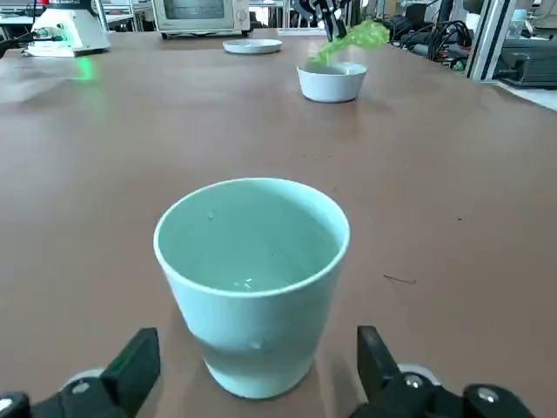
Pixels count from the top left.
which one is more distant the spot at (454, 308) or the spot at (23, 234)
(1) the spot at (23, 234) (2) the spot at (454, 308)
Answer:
(1) the spot at (23, 234)
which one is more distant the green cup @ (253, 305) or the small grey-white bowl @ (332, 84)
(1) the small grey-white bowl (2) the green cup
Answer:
(1) the small grey-white bowl
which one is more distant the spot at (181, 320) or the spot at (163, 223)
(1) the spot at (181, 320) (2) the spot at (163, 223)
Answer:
(1) the spot at (181, 320)
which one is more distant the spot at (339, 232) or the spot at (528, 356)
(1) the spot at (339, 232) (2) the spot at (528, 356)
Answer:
(2) the spot at (528, 356)
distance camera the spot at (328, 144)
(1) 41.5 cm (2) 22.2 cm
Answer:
(1) 41.5 cm
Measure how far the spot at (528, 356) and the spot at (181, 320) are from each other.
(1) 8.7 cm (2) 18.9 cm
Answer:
(2) 18.9 cm
